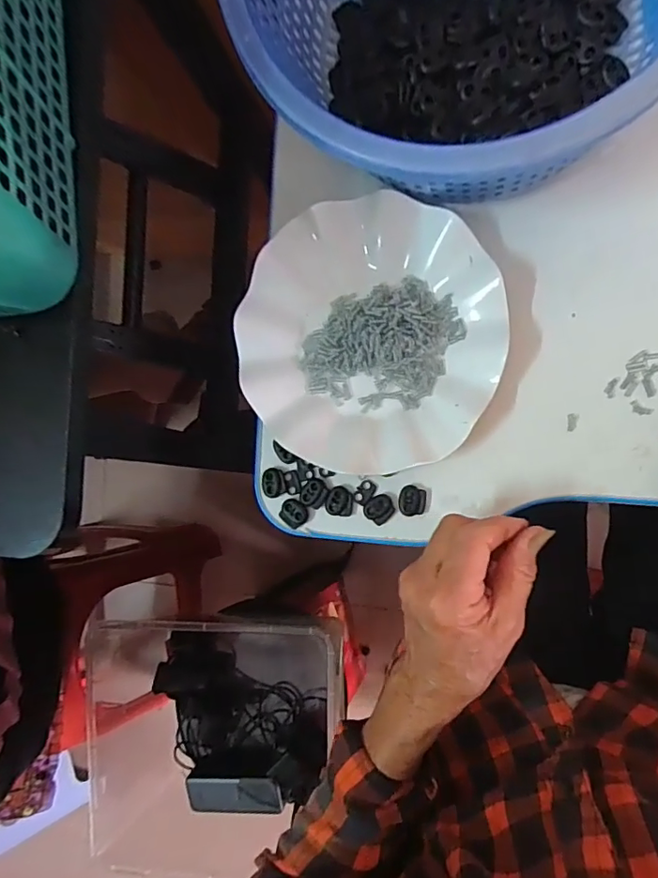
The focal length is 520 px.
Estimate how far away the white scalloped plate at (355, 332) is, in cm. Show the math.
Endpoints: (379, 190), (379, 477)
Actual span ≈ 19.6 cm
Span in pixels = 477 − 190 = 287 px
Depth = focal length × actual span / span in pixels = 520 × 19.6 / 287 = 35.5 cm
